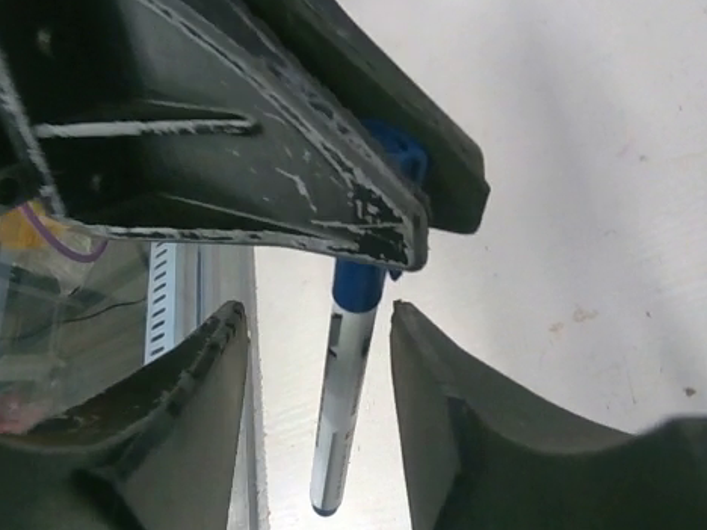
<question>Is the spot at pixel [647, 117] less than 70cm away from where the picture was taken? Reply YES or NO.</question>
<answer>YES.</answer>
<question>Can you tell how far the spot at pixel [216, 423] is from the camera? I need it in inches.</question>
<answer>Around 3.8in.</answer>
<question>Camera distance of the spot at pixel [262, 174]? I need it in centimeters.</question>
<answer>It's 10.7cm away.</answer>
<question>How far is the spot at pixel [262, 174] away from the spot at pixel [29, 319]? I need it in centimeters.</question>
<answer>Close to 63.4cm.</answer>
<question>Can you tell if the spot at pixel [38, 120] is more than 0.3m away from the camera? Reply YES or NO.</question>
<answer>NO.</answer>
